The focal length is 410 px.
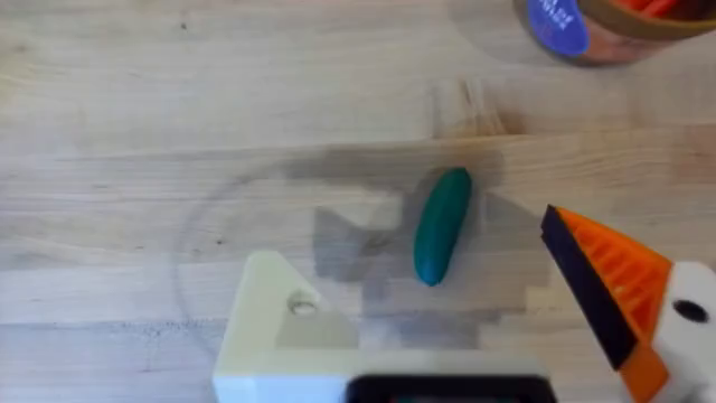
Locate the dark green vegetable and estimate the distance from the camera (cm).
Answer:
(441,224), 29.2 cm

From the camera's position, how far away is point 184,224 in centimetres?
33.7

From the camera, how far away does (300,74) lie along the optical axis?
33.1 cm

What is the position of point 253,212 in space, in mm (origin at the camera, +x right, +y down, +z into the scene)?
(-83, 5, 334)

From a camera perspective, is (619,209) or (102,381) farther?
(102,381)

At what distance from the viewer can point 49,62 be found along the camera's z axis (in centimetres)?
34.3

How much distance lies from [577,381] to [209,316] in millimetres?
301

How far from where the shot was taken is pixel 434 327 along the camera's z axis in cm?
32.8

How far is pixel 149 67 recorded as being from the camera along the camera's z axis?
0.338 meters

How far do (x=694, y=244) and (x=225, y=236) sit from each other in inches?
14.58

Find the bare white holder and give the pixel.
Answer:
(274, 325)

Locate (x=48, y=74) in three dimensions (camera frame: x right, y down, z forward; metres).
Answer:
(-0.258, -0.110, 0.343)

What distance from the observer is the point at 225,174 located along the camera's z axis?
1.098 ft

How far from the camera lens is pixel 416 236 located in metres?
0.305

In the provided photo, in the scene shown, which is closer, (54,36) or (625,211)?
(625,211)

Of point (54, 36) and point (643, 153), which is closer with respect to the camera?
point (643, 153)

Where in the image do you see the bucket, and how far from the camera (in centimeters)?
[610, 33], 24.8 centimeters

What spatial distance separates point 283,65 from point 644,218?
0.310m

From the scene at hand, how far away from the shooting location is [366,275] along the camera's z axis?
1.083 ft

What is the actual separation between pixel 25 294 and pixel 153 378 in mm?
132
